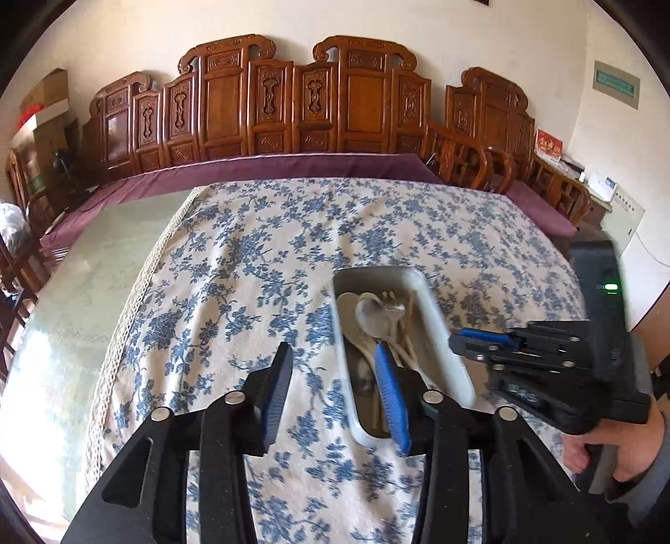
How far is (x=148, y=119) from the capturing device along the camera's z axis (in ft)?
2.969

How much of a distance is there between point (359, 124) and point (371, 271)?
1085mm

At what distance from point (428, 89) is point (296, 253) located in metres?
1.247

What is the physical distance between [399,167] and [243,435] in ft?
3.782

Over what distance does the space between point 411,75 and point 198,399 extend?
148.6 cm

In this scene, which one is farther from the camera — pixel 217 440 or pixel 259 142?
pixel 259 142

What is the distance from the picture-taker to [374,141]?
1144 mm

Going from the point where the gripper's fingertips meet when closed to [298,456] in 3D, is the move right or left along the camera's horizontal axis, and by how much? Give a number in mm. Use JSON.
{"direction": "left", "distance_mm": 36}

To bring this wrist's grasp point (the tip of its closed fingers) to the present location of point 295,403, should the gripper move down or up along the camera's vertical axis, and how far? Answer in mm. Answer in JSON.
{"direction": "down", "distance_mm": 93}

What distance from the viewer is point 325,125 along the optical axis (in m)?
1.083

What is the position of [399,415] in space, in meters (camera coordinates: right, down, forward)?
(0.024, 0.047, 0.083)

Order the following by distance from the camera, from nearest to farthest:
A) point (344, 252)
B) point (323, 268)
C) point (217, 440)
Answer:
point (217, 440), point (323, 268), point (344, 252)

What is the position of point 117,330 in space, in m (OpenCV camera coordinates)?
(-0.333, 0.071, 0.286)

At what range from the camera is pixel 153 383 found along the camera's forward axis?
0.243 m

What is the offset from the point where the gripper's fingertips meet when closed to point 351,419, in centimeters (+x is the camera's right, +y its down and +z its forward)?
(1.5, 8.4, 7.6)

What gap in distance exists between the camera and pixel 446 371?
26.8cm

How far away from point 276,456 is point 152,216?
0.595 m

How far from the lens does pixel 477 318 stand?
34.7 cm

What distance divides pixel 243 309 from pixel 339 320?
13.7cm

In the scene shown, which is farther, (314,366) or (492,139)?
(492,139)

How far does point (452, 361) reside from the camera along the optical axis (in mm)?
251

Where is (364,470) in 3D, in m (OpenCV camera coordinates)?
(0.030, 0.183, 0.205)

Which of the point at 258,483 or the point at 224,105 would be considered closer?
the point at 258,483

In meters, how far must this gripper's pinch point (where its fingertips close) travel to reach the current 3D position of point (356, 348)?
0.176

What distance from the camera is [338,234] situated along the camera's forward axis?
462mm

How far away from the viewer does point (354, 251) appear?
1.431ft

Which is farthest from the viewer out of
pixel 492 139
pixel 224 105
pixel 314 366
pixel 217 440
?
pixel 492 139
